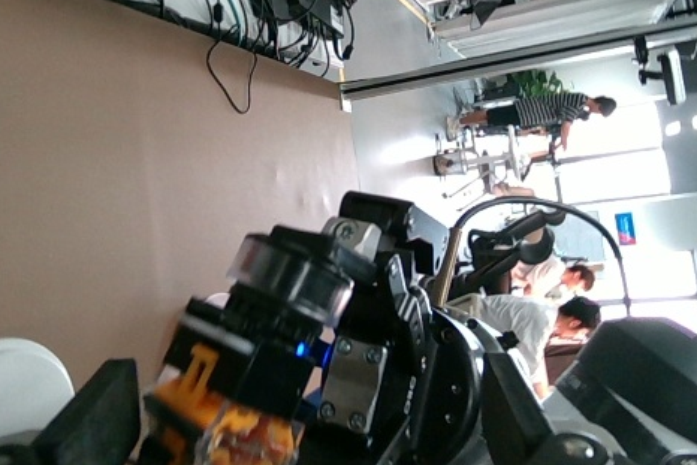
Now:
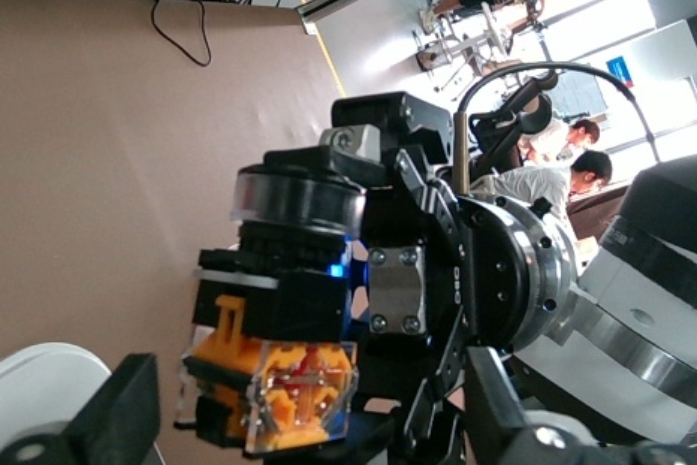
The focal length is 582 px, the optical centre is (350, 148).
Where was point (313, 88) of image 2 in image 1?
[333, 163]
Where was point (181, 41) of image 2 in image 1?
[227, 84]
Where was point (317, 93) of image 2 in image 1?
[336, 168]
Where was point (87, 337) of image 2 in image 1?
[58, 343]
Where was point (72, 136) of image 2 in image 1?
[103, 145]
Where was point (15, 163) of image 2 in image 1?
[45, 155]
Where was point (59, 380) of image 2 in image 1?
[25, 379]
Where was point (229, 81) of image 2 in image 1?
[259, 134]
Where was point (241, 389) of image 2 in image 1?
moved
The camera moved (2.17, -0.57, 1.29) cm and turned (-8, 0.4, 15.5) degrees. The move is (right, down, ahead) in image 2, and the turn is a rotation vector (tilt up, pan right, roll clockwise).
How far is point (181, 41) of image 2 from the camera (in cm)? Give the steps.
Match in image 1: (227, 84)
Lens distortion: small
Without the rotation = (227, 84) rotated by (8, -0.4, -15.5) degrees = (196, 38)
Disparity in x = 196 - 181 = 15 px
Pixels from centre = 196 - 350 = -154 px
Depth = (focal length * move right - pixels from centre * move ahead) / disparity = (582 * 2.17 - (-154) * 1.29) / 15 = (1262.94 - (-198.66)) / 15 = 1461.6 / 15 = 97.4 cm
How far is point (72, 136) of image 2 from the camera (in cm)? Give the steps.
Match in image 1: (103, 145)
Lens distortion: small
Without the rotation = (103, 145) rotated by (8, -0.4, -15.5) degrees = (95, 131)
Disparity in x = 95 - 72 = 23 px
Pixels from centre = 95 - 350 = -255 px
Depth = (focal length * move right - pixels from centre * move ahead) / disparity = (582 * 2.17 - (-255) * 1.29) / 23 = (1262.94 - (-328.95)) / 23 = 1591.89 / 23 = 69.2 cm
